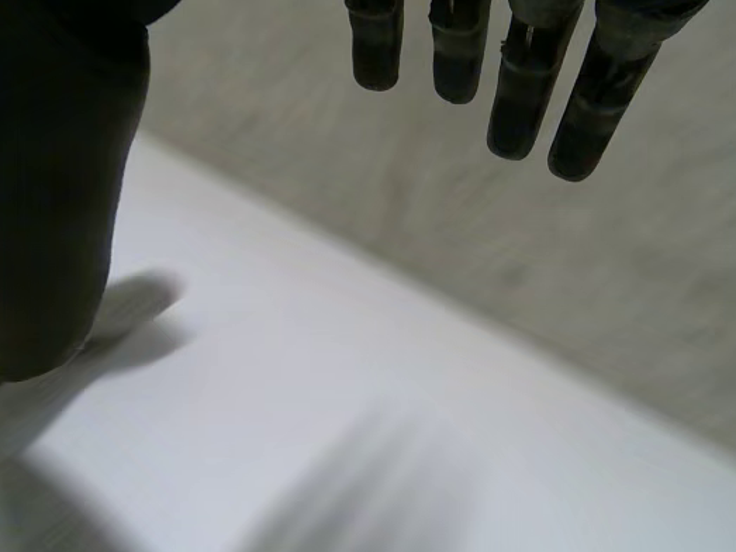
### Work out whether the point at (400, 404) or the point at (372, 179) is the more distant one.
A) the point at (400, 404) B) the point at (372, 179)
B

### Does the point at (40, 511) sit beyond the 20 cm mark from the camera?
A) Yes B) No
A

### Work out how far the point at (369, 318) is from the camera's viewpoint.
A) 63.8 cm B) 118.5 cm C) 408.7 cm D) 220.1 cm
A

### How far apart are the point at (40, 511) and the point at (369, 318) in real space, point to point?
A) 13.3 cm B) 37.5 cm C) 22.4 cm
B

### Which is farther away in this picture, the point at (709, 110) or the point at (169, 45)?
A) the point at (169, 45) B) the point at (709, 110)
A

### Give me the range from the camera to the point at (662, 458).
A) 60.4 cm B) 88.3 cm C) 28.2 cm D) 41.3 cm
A

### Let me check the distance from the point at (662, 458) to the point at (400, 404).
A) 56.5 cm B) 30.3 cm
B

